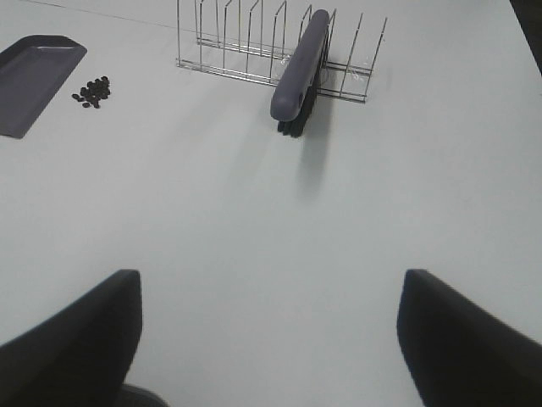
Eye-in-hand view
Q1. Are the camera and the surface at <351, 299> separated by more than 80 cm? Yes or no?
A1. no

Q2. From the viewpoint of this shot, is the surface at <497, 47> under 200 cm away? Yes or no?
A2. yes

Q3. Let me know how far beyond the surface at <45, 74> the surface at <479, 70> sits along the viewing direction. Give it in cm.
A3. By about 10.2 cm.

